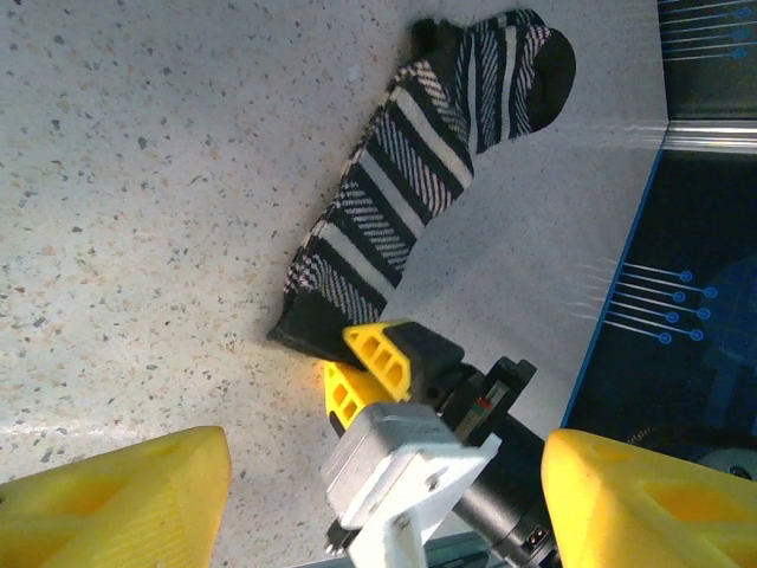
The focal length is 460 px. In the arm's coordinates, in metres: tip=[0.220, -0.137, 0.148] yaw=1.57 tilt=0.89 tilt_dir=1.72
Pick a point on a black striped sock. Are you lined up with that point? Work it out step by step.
Black striped sock: pixel (402, 189)
Where the gripper would land if lowered straight down: (110, 293)
Error right in the picture ≈ 0.163 m
Error up in the picture ≈ 0.020 m
Picture right, in the arm's axes = (cos(yaw), sin(yaw)) = (cos(1.57), sin(1.57)) = (0.001, 1.000)
Picture up, in the arm's axes = (-sin(yaw), cos(yaw)) = (-1.000, 0.001)
Move = error right · picture right + error up · picture up = 0.163 · (0.001, 1.000) + 0.020 · (-1.000, 0.001) = (-0.020, 0.163) m
Target = tip + move = (0.220, -0.137) + (-0.020, 0.163) = (0.200, 0.026) m
Distance to move = √((-0.020)² + 0.163²) = 0.164 m
Lined up (within 0.02 m)? 0.164 ≥ 0.02, so no
